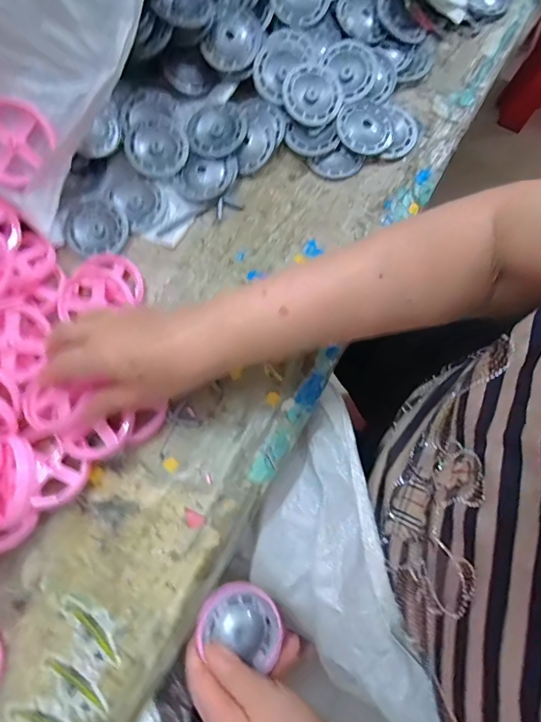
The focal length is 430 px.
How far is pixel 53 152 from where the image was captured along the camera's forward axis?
36.3cm

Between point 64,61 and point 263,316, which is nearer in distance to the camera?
point 263,316

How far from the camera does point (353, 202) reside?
41.0 centimetres

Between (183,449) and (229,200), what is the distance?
23.5 centimetres

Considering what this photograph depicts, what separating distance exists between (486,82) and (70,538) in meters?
0.580

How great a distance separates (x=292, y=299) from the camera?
279 millimetres

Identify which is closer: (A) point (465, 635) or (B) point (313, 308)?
(A) point (465, 635)

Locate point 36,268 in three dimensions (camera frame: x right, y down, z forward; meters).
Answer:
(-0.210, -0.083, 0.386)

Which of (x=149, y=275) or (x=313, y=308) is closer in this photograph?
(x=313, y=308)

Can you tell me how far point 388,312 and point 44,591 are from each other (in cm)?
33.9

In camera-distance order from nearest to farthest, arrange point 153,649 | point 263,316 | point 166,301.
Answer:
point 263,316 → point 153,649 → point 166,301

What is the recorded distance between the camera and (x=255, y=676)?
306 millimetres

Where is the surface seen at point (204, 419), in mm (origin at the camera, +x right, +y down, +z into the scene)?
(-56, 49, 364)

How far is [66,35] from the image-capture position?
0.340 meters

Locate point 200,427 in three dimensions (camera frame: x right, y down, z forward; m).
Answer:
(-0.059, 0.056, 0.362)

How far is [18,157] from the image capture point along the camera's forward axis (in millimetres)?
357

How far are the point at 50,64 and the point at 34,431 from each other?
296 millimetres

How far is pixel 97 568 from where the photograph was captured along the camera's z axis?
1.123 ft

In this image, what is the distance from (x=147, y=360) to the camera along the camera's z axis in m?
0.282

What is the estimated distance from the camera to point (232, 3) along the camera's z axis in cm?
41.0

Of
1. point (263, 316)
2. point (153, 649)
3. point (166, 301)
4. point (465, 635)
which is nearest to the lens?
point (465, 635)

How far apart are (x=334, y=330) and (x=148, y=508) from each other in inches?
8.27

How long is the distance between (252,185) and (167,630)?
1.292 feet
